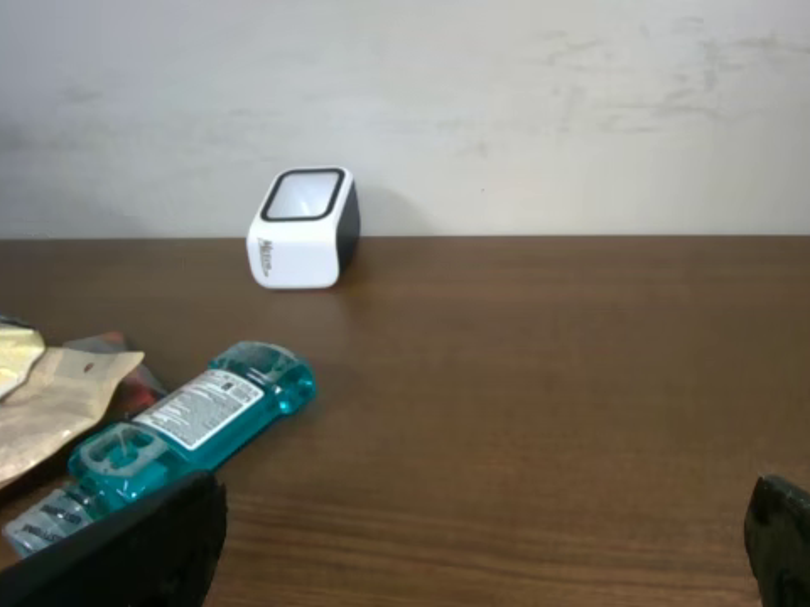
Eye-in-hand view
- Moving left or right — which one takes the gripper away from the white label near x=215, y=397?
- right
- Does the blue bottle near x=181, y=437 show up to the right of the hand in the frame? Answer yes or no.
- no
